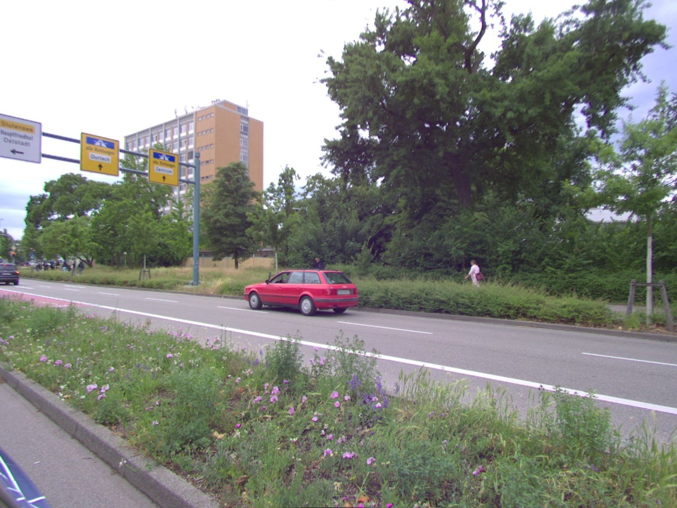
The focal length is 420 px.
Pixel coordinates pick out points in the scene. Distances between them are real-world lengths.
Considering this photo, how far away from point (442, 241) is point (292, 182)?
86.4ft

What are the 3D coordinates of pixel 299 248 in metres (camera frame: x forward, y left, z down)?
(30.38, 2.79, -0.41)

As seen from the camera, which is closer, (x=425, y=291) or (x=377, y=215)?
(x=425, y=291)

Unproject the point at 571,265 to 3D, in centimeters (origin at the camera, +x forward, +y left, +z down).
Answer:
(1668, -918, 43)

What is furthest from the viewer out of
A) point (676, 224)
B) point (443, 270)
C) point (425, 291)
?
point (443, 270)

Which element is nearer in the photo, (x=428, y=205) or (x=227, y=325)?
(x=227, y=325)

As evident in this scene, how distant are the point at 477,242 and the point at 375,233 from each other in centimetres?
1489

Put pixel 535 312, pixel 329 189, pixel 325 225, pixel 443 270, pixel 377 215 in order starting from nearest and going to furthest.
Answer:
pixel 535 312
pixel 443 270
pixel 325 225
pixel 377 215
pixel 329 189

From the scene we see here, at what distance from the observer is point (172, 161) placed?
912 inches

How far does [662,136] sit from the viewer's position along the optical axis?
947cm

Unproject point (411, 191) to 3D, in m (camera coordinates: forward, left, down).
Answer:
(21.29, -3.68, -3.06)

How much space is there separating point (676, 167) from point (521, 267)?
916 centimetres

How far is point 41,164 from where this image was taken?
18.0 metres

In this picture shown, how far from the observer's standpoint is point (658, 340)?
359 inches

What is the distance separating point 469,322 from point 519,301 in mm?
1470

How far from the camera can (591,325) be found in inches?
416

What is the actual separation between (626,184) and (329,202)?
29.8 m

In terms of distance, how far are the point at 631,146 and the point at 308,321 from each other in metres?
9.27

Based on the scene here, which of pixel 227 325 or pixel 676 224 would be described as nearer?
pixel 227 325

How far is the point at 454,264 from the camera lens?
20.2 meters

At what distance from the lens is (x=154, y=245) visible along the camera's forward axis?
2876 cm

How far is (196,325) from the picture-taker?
33.8 ft

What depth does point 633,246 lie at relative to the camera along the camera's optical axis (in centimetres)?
1554
